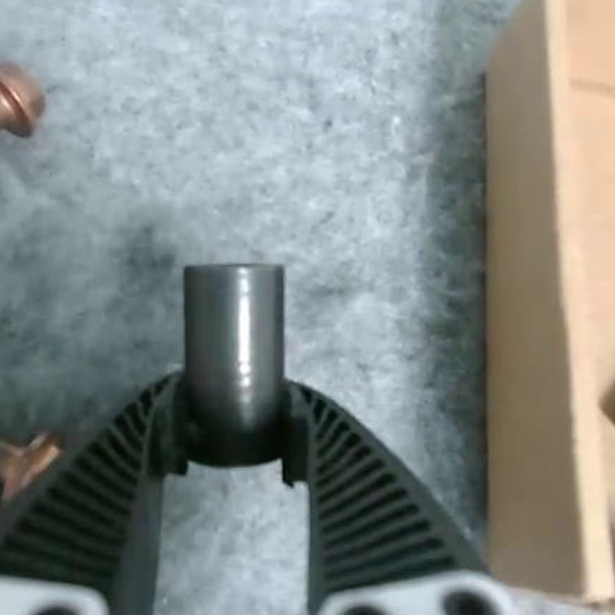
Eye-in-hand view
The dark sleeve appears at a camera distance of 12 cm.
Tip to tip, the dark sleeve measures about 4 cm.
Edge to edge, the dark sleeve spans 2 cm.
